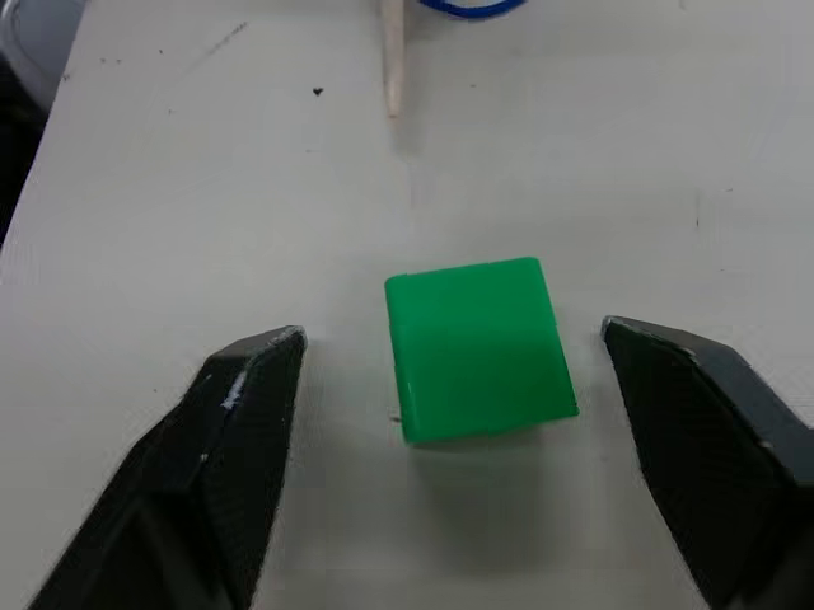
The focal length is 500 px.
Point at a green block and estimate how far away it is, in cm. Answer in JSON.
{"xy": [481, 369], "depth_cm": 8.7}
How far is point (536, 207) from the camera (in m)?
0.122
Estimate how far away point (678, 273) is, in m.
0.115
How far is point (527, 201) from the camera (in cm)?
12.2
